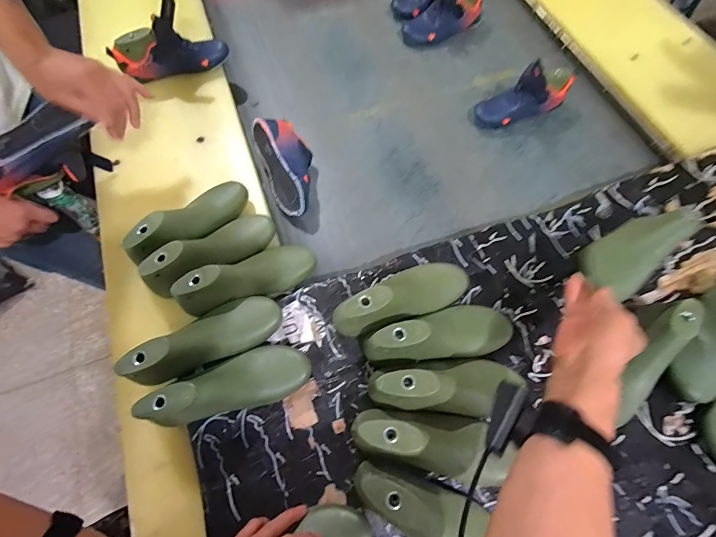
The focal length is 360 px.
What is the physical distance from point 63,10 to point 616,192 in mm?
1739

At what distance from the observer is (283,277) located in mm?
522

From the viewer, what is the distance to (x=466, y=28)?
873mm

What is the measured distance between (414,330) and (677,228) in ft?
1.157

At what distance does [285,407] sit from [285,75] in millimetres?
669

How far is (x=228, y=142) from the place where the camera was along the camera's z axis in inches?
27.55

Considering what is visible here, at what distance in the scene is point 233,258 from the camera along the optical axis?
535 mm

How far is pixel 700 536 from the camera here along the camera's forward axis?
42.3 cm

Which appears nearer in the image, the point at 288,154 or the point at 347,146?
the point at 288,154

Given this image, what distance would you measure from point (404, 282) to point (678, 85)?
0.784m

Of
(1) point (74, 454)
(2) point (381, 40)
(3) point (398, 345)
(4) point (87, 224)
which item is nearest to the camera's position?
(3) point (398, 345)

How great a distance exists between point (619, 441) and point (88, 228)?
0.874m

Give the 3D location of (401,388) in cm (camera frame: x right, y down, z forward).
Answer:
(4.9, 13.8, 41.5)

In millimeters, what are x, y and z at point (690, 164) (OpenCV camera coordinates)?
(600, -187, 654)

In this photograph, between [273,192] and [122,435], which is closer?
[122,435]

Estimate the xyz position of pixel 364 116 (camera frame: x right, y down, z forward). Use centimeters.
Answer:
(1.4, -31.8, 75.6)

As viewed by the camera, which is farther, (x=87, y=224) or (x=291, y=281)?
(x=87, y=224)

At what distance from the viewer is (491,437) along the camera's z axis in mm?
342

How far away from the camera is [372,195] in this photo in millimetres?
690

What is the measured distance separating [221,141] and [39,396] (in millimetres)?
1109

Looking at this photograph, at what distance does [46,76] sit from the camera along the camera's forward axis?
1.487 feet

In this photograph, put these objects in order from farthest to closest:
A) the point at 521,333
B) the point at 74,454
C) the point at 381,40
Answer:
1. the point at 74,454
2. the point at 381,40
3. the point at 521,333

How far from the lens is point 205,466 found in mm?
447
